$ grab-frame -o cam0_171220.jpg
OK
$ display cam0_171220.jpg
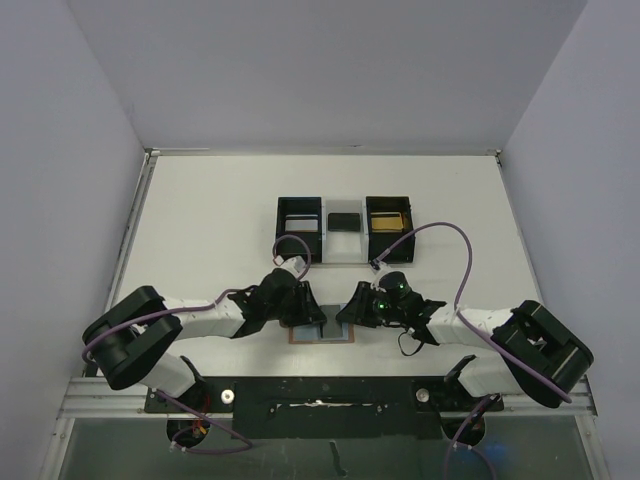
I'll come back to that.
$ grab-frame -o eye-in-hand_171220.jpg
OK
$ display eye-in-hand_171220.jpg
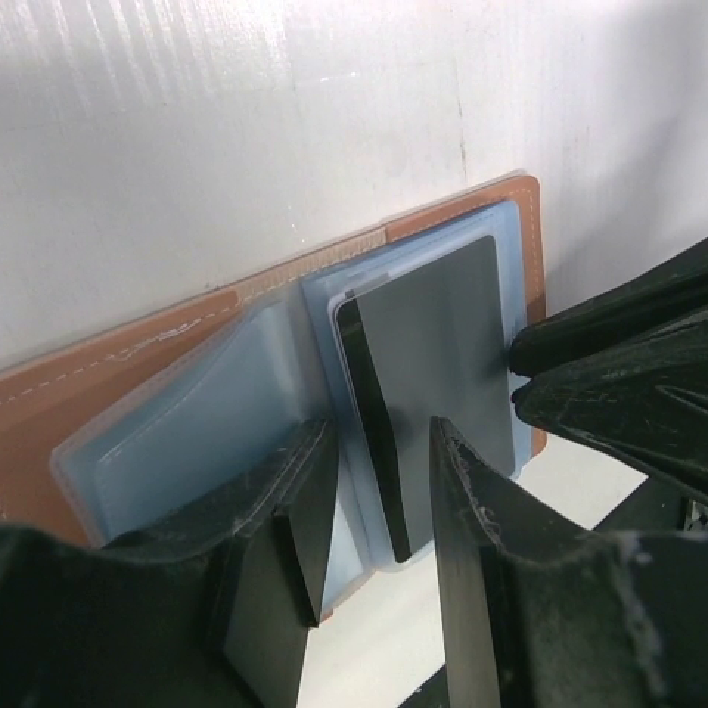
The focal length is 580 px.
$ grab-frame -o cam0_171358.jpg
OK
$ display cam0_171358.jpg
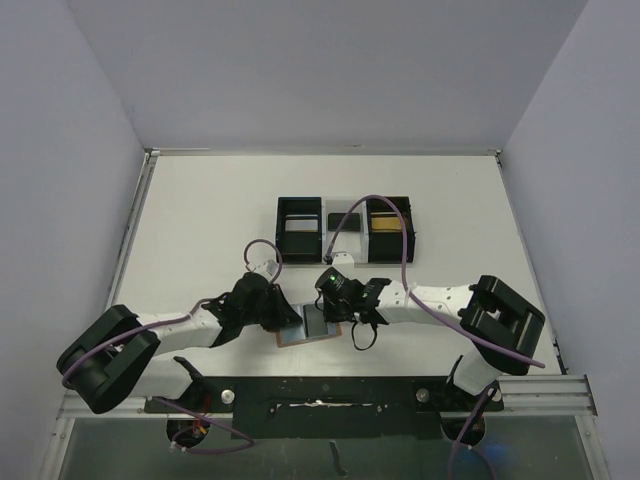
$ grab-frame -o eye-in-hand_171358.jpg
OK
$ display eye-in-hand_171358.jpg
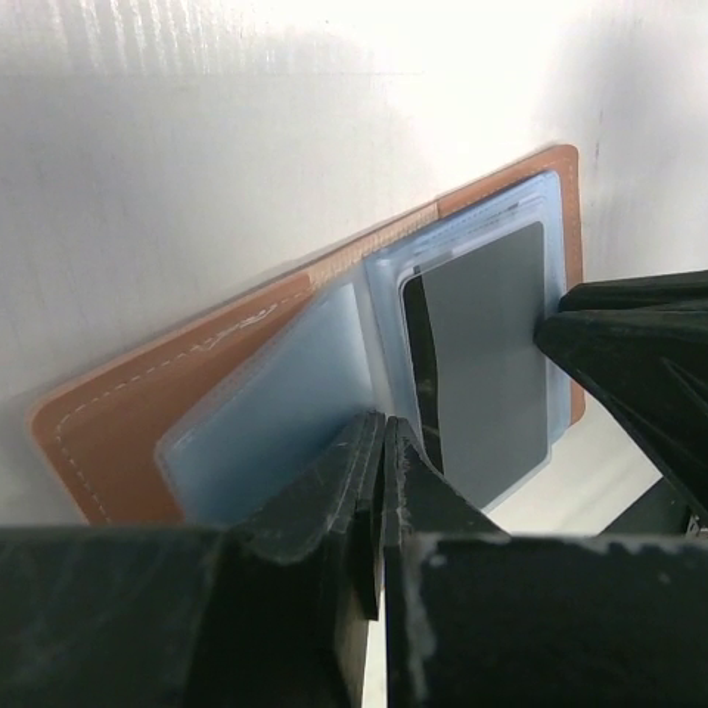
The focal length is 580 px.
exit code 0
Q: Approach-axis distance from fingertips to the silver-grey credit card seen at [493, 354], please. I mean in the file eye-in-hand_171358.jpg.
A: approximately 2.4 cm
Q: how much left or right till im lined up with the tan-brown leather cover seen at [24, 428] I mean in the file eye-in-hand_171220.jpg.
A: left 6.4 cm
